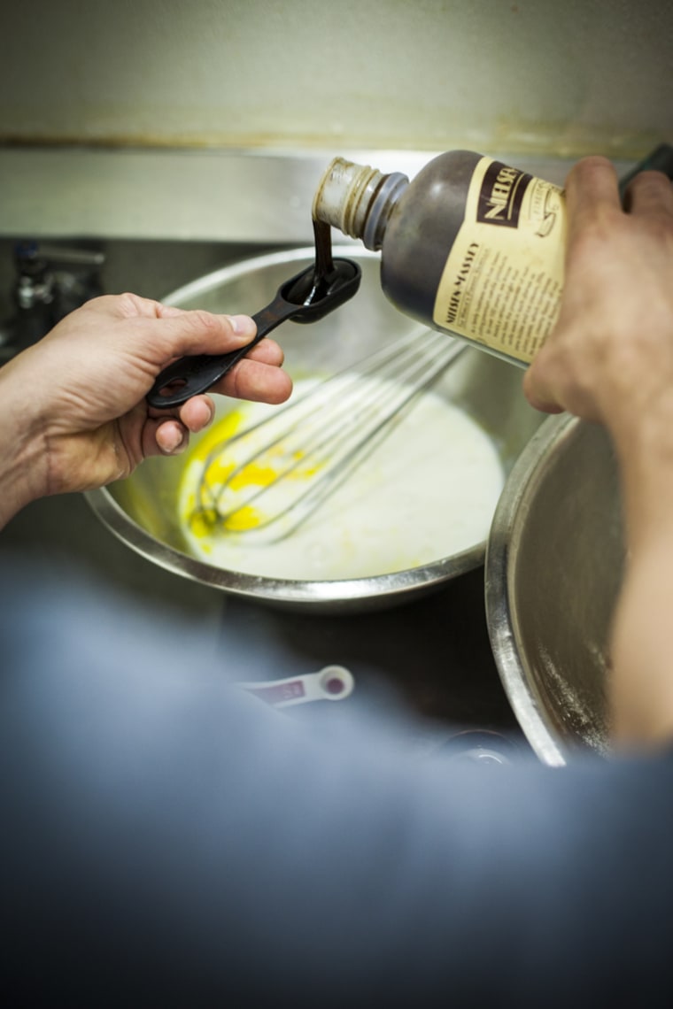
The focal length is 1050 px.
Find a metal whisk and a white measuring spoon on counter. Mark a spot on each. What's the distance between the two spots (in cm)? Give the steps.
Metal whisk: at (316, 440), depth ~ 79.9 cm
White measuring spoon on counter: at (305, 687), depth ~ 64.6 cm
Gap across the image ~ 16.2 cm
Depth gap = 79.9 - 64.6 = 15.3 cm
Straight-line distance = sqrt(gap across the image**2 + depth gap**2) = sqrt(16.2**2 + 15.3**2) = 22.3 cm
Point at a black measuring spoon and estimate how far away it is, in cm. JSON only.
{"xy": [286, 305], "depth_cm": 58.8}
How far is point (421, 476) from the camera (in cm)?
76.3
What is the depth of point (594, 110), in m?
0.768
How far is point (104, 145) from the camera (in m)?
0.857
